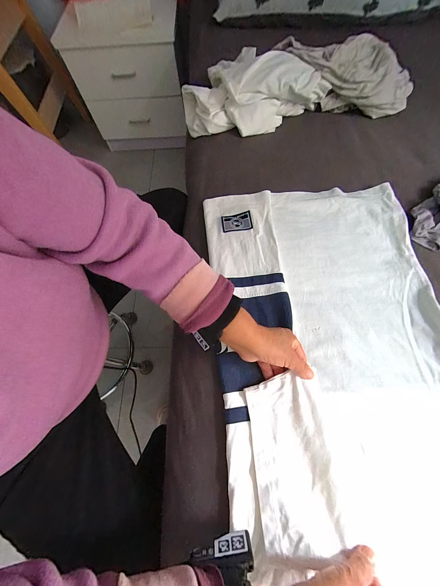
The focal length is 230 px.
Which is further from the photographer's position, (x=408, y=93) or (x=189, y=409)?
(x=408, y=93)

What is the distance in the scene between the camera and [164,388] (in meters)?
0.817

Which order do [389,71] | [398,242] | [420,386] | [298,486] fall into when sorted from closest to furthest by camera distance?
[298,486] < [420,386] < [398,242] < [389,71]

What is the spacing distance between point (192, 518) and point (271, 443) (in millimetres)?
144

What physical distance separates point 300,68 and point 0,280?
0.740m

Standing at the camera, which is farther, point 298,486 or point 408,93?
point 408,93

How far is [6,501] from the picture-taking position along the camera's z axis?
0.330 metres

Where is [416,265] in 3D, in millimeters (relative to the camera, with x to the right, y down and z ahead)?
(368, -51, 432)

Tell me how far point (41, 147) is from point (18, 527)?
1.597 ft

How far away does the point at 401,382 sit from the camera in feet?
1.185

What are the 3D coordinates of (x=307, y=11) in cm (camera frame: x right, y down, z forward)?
(29.6, -94.7, 77.7)

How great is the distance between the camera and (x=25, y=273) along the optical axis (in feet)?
0.623

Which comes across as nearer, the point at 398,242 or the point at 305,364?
the point at 305,364

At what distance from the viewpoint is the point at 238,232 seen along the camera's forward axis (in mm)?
480

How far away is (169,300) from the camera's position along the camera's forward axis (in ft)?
0.952

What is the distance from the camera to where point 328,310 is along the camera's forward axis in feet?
1.338

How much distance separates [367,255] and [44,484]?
0.675 m

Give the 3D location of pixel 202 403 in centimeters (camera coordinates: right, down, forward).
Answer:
(-2.8, 17.9, 37.3)

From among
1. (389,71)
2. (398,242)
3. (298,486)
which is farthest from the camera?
(389,71)

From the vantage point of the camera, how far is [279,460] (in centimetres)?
31.9

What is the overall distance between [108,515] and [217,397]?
0.248 m

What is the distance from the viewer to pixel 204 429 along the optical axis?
355mm

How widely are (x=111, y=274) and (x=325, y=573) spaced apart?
1.272 ft
